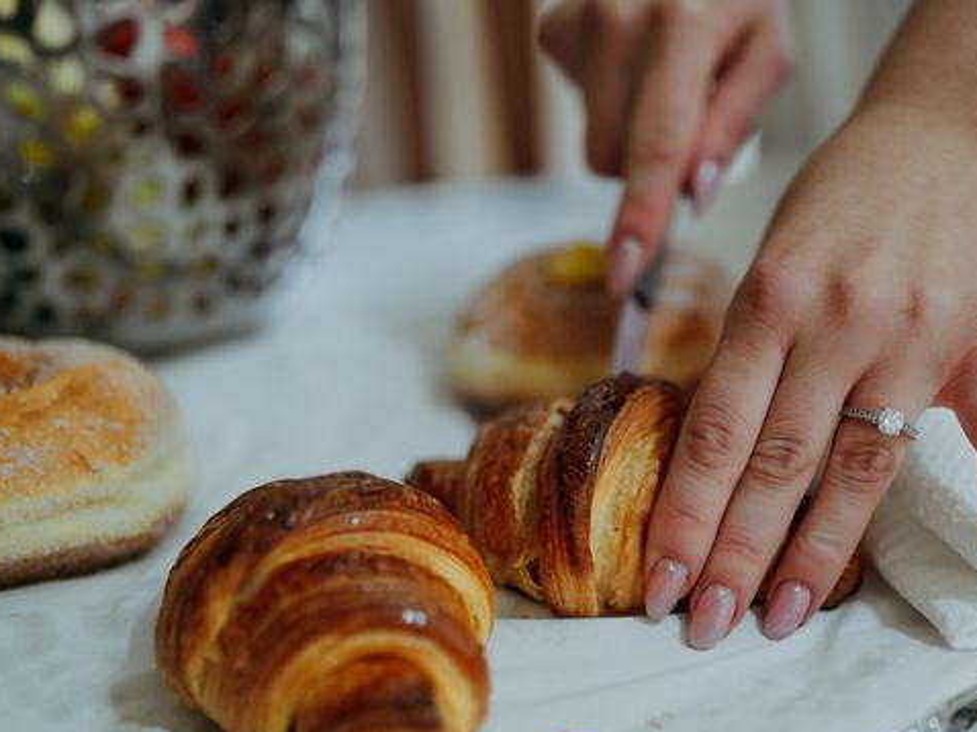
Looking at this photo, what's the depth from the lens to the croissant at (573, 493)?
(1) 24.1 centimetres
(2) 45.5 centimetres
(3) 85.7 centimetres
(2) 45.5 centimetres
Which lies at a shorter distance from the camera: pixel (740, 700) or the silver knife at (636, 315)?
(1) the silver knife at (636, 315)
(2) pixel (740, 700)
(2) pixel (740, 700)
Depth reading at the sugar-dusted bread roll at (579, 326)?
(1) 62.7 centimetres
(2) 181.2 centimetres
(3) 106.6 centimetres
(1) 62.7 centimetres
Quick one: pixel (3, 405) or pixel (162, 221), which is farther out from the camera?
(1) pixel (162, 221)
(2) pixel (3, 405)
(1) pixel (162, 221)
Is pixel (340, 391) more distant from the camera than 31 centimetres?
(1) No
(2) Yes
(2) Yes
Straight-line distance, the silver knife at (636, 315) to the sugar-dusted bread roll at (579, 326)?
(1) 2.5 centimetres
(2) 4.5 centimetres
(1) 2.5 centimetres
